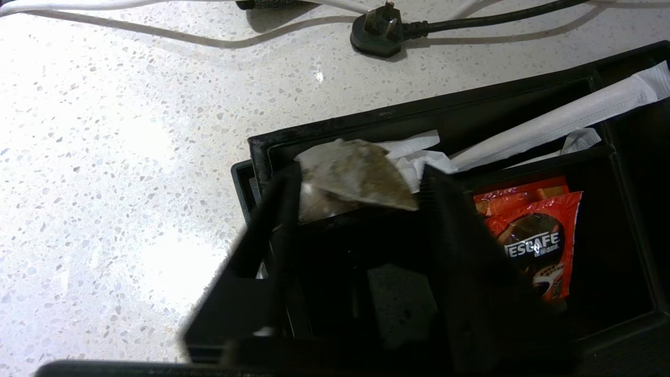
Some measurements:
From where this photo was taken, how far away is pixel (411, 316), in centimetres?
The camera is 18.5 cm from pixel (411, 316).
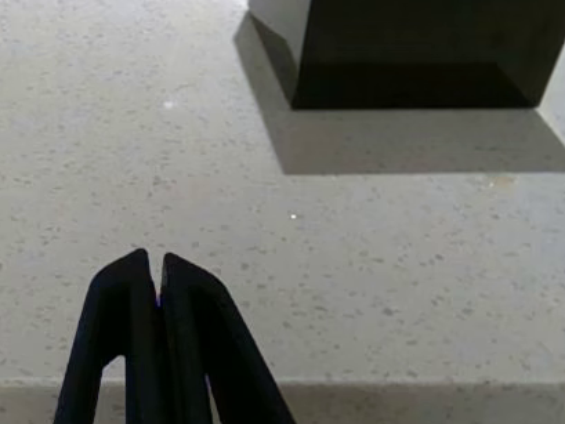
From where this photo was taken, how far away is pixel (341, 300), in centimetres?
The camera is 37.0 cm from pixel (341, 300).
